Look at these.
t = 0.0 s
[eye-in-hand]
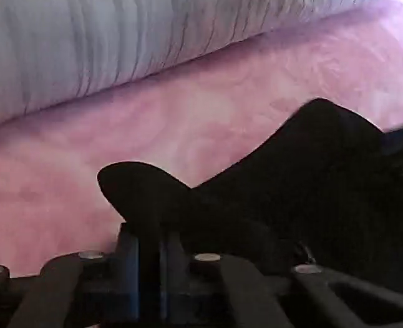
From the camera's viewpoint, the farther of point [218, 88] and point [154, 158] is point [218, 88].
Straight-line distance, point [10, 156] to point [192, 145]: 9.8 centimetres.
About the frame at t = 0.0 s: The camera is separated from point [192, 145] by 25.5 centimetres.
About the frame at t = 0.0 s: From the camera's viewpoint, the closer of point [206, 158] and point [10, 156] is point [10, 156].
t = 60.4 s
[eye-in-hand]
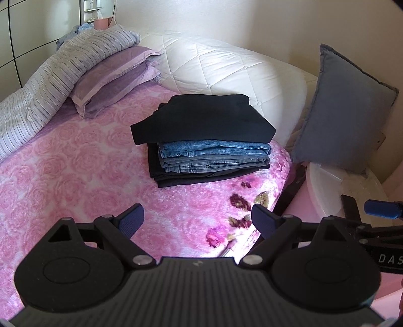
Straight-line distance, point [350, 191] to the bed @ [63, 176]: 106.2 centimetres.
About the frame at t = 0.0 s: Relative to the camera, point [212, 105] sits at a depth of 27.7 centimetres.
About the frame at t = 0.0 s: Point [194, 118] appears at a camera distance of 26.7 centimetres.
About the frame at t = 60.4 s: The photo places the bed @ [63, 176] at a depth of 50.6 centimetres.
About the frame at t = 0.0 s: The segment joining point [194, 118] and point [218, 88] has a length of 3.3 centimetres.
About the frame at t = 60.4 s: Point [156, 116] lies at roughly 47.6 centimetres from the camera.
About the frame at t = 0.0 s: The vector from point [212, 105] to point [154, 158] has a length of 5.8 centimetres.
